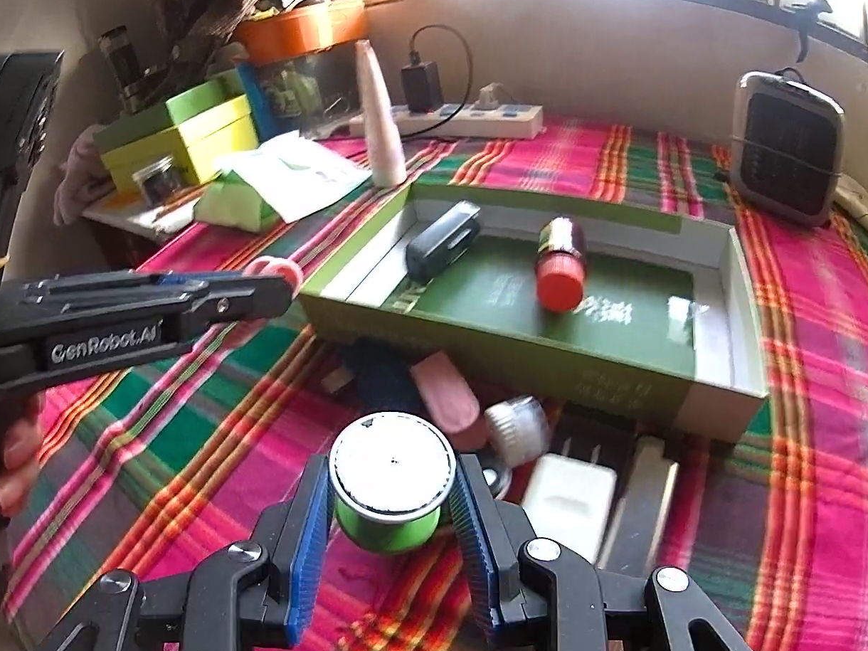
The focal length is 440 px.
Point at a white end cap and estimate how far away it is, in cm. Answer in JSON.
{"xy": [393, 471], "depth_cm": 10.7}
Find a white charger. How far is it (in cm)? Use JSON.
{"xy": [569, 503], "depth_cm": 14.2}
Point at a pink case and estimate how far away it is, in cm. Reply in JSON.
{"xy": [448, 396], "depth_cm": 18.5}
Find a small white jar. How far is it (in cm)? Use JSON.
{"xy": [516, 425], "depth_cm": 16.5}
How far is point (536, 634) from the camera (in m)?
0.066
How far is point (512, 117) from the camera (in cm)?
44.5
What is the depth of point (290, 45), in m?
0.538
